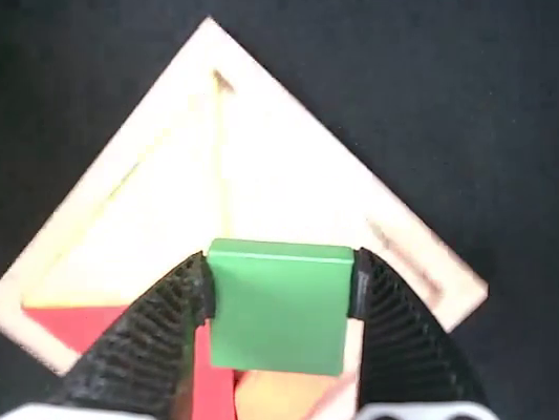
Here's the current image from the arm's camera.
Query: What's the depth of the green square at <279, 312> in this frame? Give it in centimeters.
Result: about 13 centimeters
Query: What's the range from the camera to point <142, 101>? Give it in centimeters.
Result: about 15 centimeters
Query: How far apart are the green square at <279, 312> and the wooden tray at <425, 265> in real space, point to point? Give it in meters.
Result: about 0.06 meters
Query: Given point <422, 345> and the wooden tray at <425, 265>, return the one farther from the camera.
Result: the wooden tray at <425, 265>
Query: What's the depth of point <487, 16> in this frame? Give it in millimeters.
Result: about 147 millimeters
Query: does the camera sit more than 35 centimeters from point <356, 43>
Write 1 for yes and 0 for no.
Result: 0
